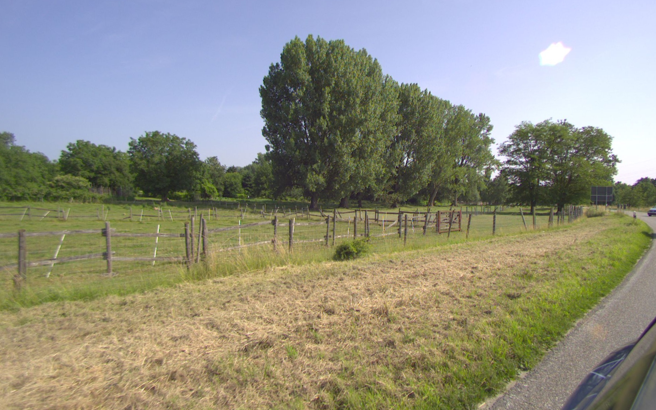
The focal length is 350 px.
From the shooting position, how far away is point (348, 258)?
10.9 meters

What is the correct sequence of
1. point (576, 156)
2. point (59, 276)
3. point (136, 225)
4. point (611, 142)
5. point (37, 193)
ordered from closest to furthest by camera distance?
point (59, 276)
point (136, 225)
point (37, 193)
point (576, 156)
point (611, 142)

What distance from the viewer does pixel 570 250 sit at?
1050 cm

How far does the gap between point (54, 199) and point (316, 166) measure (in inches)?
1792

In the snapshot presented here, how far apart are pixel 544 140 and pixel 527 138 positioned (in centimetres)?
648

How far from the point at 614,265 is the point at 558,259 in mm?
1396

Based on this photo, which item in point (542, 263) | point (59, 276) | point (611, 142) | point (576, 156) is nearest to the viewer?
point (542, 263)

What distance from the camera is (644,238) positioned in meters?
13.3

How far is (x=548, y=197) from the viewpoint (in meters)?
65.6

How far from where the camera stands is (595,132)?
6563 centimetres

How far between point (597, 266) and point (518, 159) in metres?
77.5

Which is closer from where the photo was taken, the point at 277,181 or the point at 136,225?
the point at 136,225

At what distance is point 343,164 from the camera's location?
197ft

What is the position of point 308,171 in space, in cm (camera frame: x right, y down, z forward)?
(-331, -543, 5765)

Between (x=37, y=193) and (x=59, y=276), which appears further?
(x=37, y=193)

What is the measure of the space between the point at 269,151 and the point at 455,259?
184 ft

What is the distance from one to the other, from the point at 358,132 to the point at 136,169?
47.4 meters

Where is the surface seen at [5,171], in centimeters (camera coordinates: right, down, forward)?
(-7357, -723, 7784)

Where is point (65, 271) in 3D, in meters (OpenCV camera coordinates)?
(-7.10, 1.74, 9.27)

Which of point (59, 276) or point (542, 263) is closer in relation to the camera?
point (542, 263)

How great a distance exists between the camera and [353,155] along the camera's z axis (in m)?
69.7

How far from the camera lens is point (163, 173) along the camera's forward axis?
7659 centimetres

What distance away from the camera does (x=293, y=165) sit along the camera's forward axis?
2421 inches
